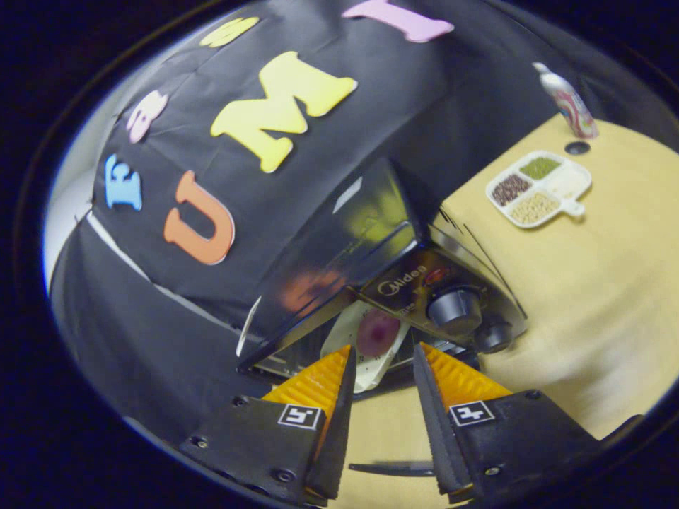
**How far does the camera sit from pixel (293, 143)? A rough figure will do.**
around 0.49 m

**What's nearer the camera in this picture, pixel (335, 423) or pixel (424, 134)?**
pixel (335, 423)

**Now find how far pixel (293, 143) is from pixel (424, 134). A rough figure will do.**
around 0.32 m

